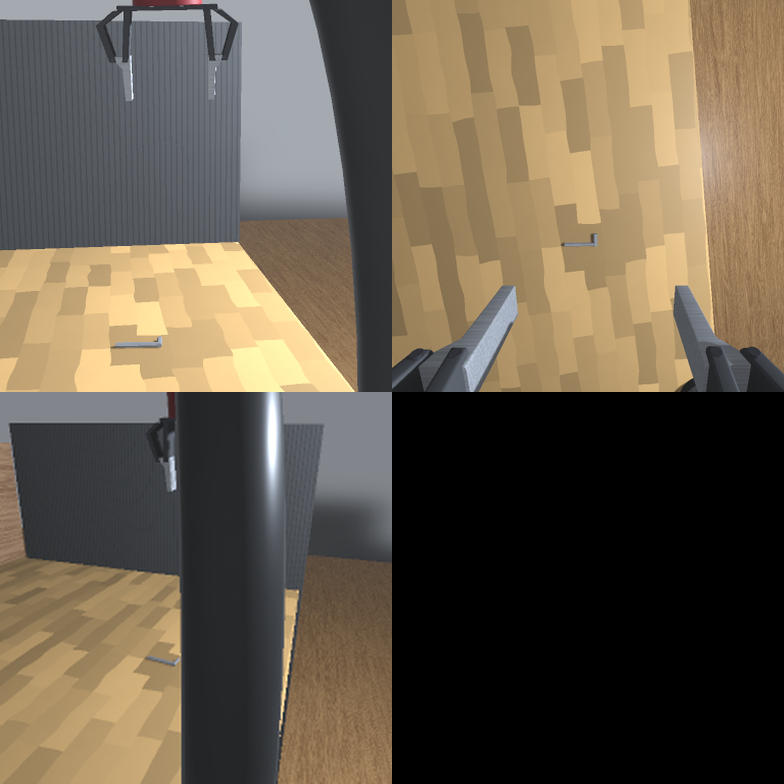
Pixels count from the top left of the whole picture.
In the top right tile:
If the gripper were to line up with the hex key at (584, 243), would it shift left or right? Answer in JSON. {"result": "left"}
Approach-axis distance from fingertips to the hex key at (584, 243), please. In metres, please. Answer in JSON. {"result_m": 0.279}
